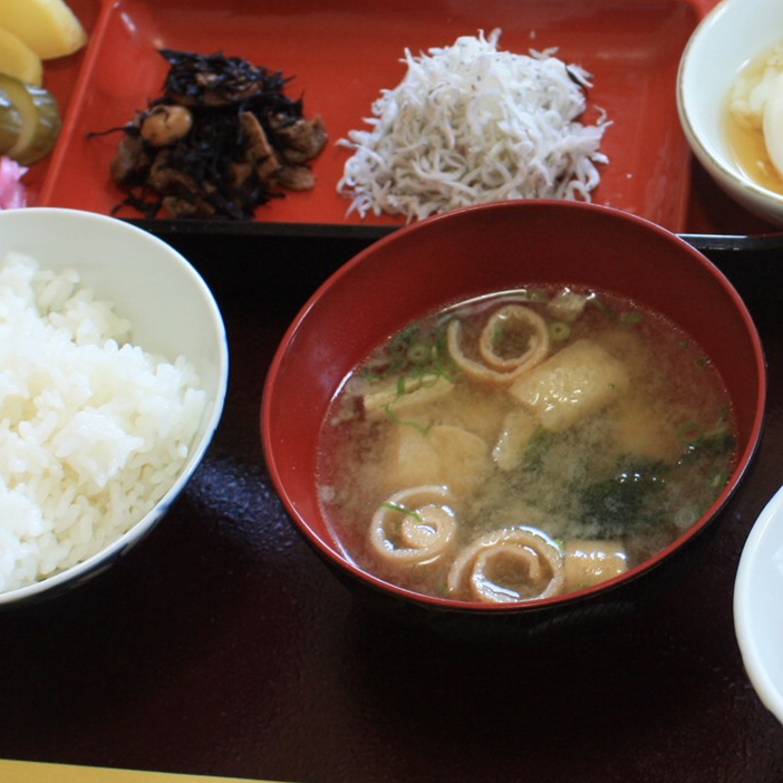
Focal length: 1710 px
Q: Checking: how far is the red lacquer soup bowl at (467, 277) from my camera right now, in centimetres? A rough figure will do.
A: 42 cm
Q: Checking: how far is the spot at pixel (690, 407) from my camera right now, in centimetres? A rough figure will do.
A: 41 cm
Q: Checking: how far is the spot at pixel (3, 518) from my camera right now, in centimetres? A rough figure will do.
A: 37 cm
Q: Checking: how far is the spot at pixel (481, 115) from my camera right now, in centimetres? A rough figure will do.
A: 49 cm
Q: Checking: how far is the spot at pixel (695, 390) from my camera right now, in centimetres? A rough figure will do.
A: 41 cm
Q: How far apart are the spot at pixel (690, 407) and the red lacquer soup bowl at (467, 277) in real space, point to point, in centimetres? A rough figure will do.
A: 6 cm
